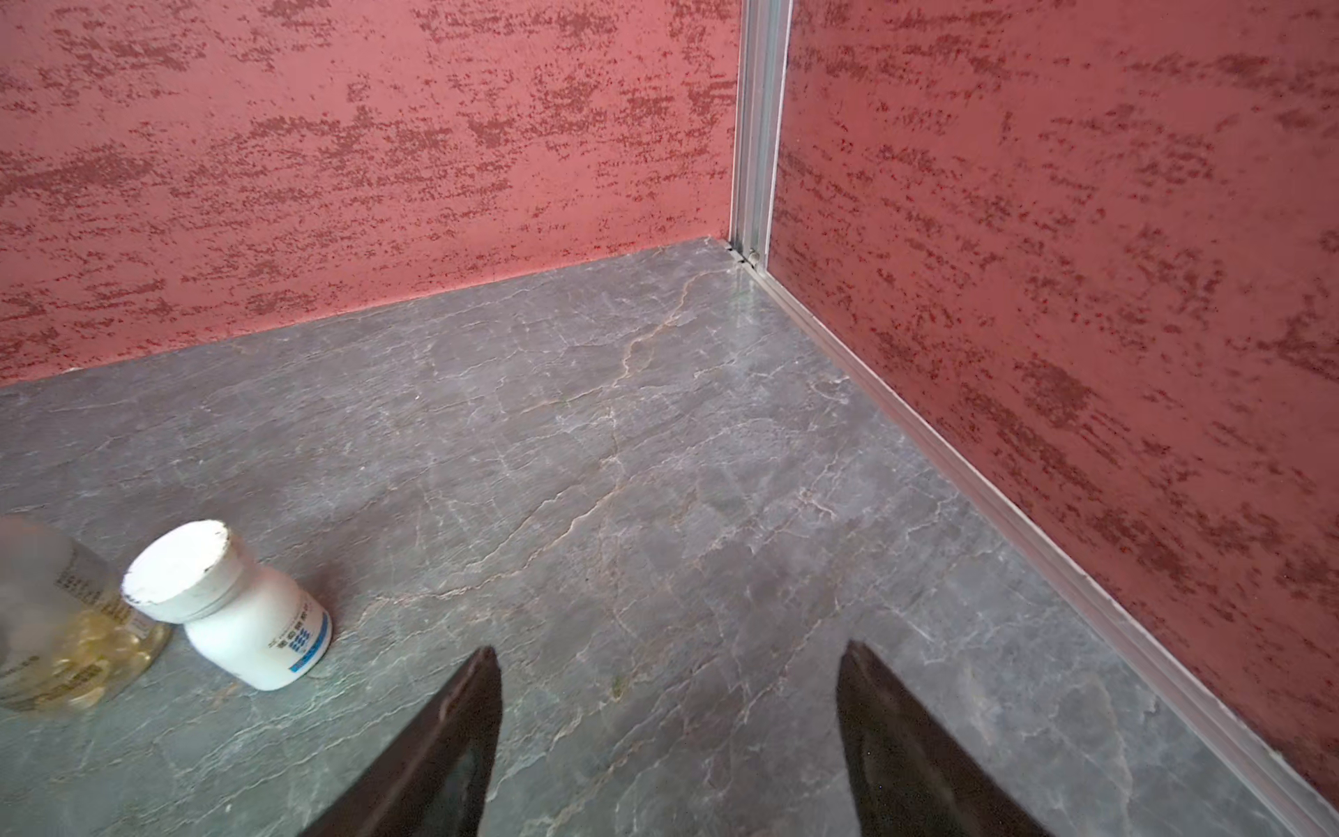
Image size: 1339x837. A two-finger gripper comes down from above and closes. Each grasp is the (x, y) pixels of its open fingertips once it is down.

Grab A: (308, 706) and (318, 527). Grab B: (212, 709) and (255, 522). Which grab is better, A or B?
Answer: B

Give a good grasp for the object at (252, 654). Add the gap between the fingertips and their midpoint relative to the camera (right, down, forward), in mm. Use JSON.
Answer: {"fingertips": [[158, 674], [298, 545]], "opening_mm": 54, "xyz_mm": [-169, 73, 186]}

